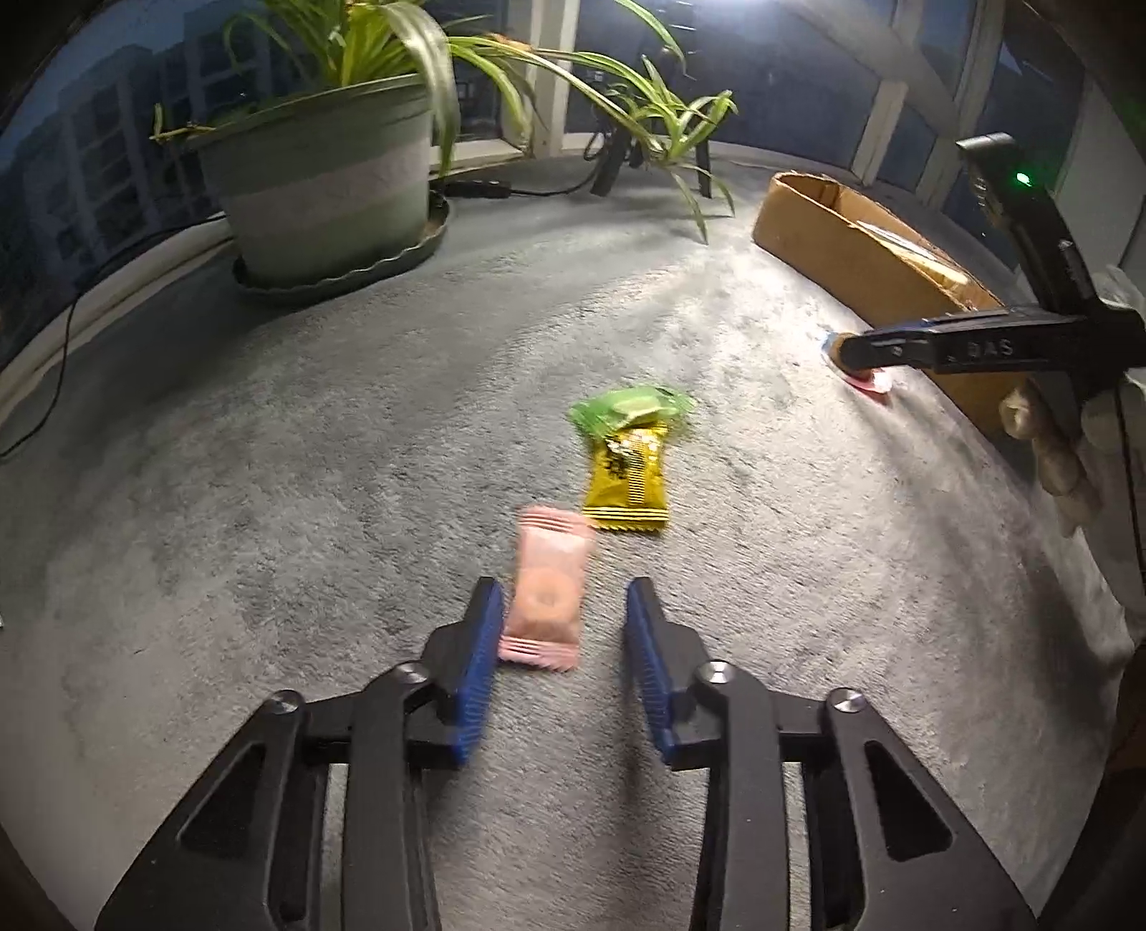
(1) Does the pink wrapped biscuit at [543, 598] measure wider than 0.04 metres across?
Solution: No
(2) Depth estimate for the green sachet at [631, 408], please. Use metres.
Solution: About 0.164 metres.
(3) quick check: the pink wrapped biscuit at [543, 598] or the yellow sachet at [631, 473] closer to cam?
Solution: That's the pink wrapped biscuit.
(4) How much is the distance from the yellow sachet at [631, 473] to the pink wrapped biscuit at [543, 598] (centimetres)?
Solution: About 5.2 centimetres.
